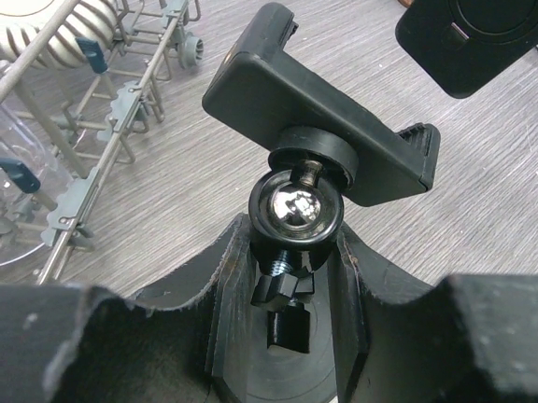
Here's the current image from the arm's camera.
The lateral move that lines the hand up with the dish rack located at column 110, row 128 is 11 cm to the left.
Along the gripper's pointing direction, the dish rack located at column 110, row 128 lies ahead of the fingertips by 9 cm.
